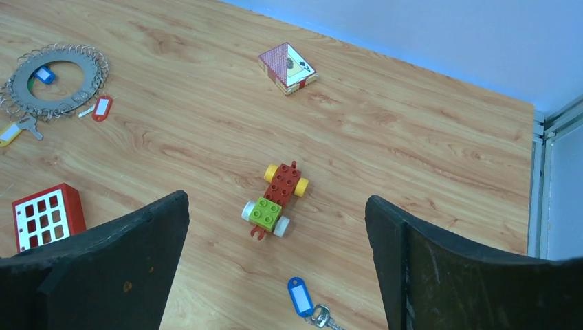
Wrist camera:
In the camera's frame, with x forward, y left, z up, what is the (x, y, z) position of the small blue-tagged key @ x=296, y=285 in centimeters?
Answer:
37.8, -1.0, -15.7
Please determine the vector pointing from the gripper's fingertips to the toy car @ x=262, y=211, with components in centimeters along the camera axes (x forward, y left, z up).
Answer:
22.4, 2.7, -4.3
